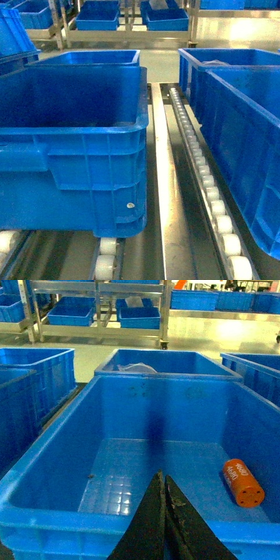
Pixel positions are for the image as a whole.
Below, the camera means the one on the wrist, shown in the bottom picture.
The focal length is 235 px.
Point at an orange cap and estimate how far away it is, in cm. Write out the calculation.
Pixel: (243, 482)
Edge pixels: (231, 459), (255, 506)
Size in the image = √((255 - 231)² + (506 - 459)²) = 53 px
True size ≈ 8.8 cm
Distance from the camera = focal length × true size / size in the image = 235 × 8.8 / 53 = 39.0 cm
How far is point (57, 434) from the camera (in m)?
0.264
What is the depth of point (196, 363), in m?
0.943
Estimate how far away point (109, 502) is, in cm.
39.4
